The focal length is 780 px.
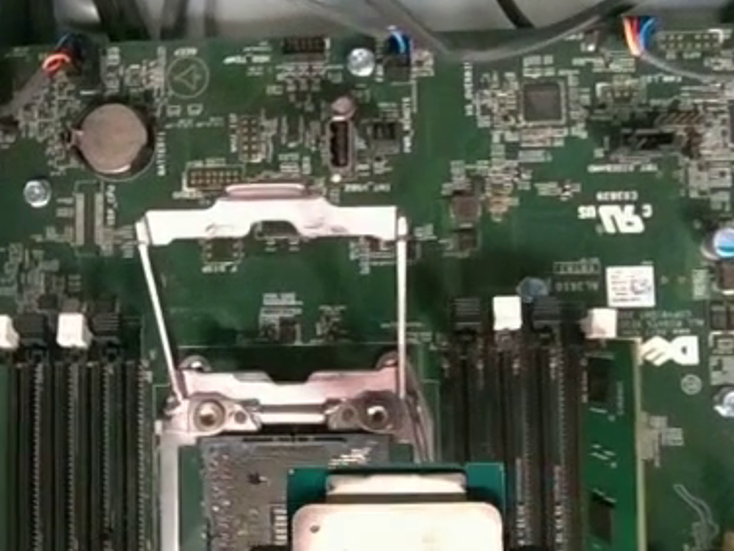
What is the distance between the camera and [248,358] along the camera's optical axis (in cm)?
21.8

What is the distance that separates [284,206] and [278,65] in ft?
0.14

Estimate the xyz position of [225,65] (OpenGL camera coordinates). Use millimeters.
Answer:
(-41, 61, -224)

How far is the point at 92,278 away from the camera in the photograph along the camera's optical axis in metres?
0.22

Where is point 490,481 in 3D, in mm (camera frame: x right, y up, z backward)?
(25, -42, -159)

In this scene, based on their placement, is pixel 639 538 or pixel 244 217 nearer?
pixel 639 538

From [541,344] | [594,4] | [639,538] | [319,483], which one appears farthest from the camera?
[594,4]

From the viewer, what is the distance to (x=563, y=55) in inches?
8.76

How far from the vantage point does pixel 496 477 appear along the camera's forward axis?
16.0 centimetres

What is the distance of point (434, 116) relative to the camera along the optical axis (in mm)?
222

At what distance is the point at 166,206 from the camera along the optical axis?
0.732 feet

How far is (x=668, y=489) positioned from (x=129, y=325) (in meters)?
0.16

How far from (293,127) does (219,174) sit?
0.083 feet

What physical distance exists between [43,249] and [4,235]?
0.01 m

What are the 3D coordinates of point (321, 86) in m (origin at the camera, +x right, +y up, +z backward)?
(-0.013, 0.054, -0.223)

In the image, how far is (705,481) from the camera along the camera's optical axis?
8.42 inches

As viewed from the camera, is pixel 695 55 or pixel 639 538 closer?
pixel 639 538

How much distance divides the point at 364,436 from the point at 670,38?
0.14m

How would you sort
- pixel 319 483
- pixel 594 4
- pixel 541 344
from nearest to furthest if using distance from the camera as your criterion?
pixel 319 483, pixel 541 344, pixel 594 4

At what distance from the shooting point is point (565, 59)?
222mm

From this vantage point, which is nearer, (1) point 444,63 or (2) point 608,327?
(2) point 608,327

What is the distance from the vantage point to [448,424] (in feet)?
0.70

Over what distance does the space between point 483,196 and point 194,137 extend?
3.33 inches
